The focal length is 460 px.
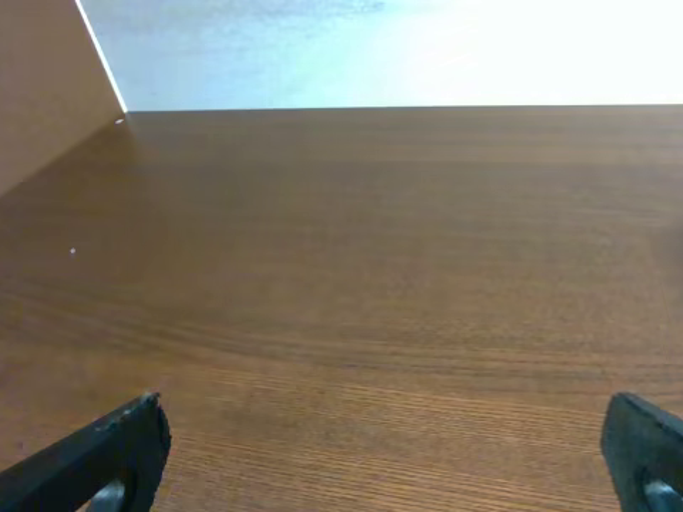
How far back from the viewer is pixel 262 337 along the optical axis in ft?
1.069

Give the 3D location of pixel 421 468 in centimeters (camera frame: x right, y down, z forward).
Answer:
(4.2, 11.0, 23.5)

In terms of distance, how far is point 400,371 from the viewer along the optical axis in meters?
0.284

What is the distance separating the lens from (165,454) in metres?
0.101

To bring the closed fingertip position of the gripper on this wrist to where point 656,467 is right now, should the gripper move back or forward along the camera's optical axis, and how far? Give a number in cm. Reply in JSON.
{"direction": "back", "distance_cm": 2.2}

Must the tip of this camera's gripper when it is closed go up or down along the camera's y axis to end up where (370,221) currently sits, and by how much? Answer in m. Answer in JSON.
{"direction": "up", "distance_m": 0.065}

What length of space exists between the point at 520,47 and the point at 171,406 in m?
0.509

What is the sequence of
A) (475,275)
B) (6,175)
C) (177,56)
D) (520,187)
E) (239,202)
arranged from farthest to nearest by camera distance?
(177,56) > (6,175) > (239,202) > (520,187) > (475,275)

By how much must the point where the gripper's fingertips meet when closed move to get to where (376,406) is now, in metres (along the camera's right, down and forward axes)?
(0.012, 0.054, 0.174)

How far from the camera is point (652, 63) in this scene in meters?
0.486

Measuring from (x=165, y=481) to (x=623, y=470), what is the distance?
0.240m

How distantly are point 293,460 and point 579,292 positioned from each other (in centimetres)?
21.8

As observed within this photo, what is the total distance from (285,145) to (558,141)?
31.0 centimetres

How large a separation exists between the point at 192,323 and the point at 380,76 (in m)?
0.398

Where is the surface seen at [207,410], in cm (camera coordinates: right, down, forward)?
(-8.0, 9.3, 28.7)

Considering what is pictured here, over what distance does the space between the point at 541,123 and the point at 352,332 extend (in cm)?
36.2

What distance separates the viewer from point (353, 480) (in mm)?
238

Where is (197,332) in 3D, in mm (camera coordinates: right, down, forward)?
(-101, 54, 340)

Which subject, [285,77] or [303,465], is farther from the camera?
[285,77]

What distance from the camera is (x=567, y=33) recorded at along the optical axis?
494 millimetres

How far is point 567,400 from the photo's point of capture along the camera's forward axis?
0.815 ft

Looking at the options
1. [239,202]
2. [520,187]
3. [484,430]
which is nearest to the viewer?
[484,430]

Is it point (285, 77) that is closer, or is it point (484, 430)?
point (484, 430)

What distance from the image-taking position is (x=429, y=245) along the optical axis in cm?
37.5

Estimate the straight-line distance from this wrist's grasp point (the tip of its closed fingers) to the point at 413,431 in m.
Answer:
0.173

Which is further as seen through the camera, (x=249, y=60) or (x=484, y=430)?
(x=249, y=60)

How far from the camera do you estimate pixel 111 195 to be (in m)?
0.523
